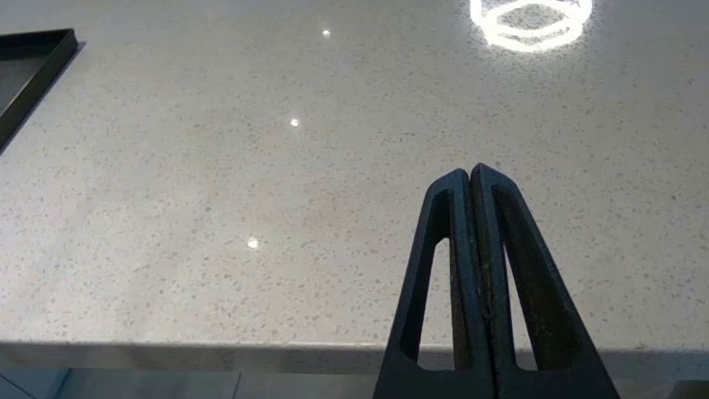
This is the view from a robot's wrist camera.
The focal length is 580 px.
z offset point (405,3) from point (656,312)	11 inches.
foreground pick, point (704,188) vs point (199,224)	Point (704,188).
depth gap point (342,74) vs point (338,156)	3 inches.
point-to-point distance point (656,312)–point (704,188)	4 inches.
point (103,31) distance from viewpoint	26 inches.
